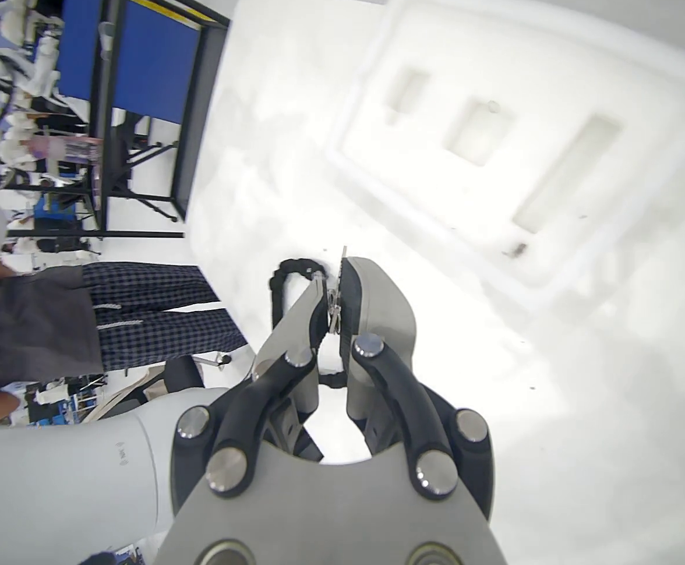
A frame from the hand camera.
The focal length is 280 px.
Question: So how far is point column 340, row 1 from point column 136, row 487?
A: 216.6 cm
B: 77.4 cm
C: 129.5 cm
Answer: B: 77.4 cm

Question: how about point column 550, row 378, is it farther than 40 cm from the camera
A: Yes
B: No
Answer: B: No

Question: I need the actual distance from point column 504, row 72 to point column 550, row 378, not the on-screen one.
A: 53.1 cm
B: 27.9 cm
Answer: B: 27.9 cm

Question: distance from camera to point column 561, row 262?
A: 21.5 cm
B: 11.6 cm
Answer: A: 21.5 cm

